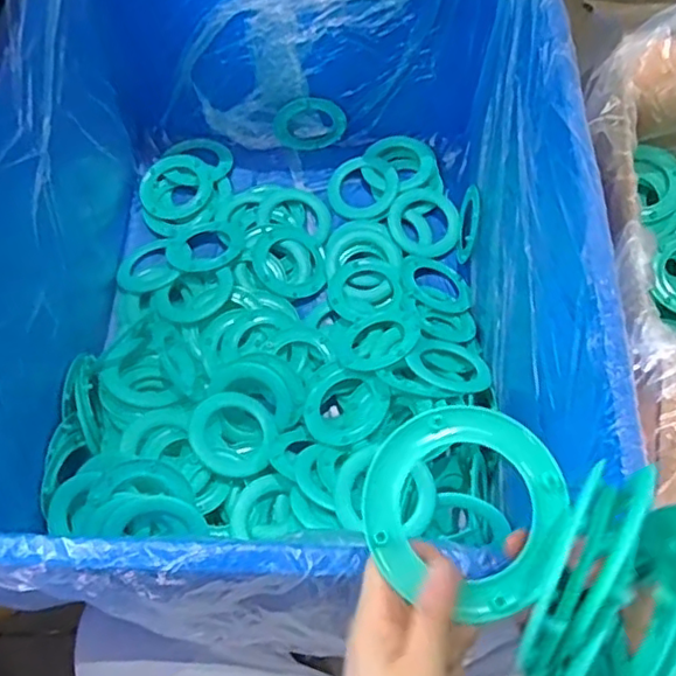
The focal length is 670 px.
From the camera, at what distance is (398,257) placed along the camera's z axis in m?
0.938

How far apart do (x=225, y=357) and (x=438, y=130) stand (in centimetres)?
46.9

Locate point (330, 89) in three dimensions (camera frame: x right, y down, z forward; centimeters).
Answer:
(-1.0, -35.1, 94.3)

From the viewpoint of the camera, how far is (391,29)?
85.5 centimetres

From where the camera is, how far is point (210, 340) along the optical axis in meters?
0.856

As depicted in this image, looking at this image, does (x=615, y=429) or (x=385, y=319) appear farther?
(x=385, y=319)

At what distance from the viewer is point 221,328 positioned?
86.3cm

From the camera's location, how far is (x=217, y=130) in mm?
1014

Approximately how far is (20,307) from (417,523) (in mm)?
447

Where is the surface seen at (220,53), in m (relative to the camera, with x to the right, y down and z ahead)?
(-0.159, -0.384, 0.902)

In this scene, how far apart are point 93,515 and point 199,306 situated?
29.9 cm

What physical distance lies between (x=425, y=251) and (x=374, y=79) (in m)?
0.249

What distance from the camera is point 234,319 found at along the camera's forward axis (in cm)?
86.8

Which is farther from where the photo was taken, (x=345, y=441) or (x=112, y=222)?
(x=112, y=222)

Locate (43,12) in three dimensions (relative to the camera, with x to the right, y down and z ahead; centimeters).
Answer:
(-30.1, -33.3, 68.6)

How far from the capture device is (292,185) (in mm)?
1003

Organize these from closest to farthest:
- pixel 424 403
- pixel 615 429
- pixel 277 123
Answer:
pixel 615 429
pixel 424 403
pixel 277 123

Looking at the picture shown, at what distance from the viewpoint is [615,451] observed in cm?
47.6

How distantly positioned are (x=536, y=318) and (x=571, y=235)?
0.328 feet

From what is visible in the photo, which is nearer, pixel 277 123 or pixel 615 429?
pixel 615 429

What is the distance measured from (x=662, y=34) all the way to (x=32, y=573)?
0.760 m

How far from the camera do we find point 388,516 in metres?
0.351

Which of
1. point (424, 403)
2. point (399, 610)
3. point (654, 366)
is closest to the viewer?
point (399, 610)
